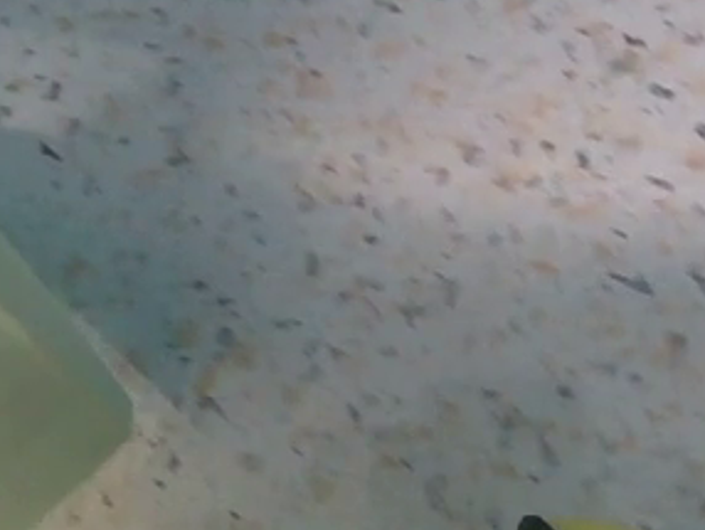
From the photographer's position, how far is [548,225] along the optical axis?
13.5 cm

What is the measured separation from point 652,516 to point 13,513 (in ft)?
0.264

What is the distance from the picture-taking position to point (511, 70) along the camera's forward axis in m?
0.139

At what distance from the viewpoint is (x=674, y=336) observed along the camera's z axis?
0.428 ft

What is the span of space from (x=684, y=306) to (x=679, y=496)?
0.93 inches

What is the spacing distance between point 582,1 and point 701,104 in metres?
0.022

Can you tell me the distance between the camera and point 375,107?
0.141 meters

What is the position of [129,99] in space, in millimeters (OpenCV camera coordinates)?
(-34, -26, 145)

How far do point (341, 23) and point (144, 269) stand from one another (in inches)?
1.85

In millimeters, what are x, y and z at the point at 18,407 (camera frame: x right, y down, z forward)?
(-37, 16, 103)

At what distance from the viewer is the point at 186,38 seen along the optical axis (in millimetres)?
146

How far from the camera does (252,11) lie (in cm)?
14.6

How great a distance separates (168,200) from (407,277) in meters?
0.037

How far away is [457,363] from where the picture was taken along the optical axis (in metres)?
0.132

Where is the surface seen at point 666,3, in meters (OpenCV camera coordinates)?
(0.043, -0.036, 0.139)

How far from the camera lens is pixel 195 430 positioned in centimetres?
13.4

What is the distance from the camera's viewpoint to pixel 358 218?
13.8 cm

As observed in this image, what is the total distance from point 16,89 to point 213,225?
0.041 meters
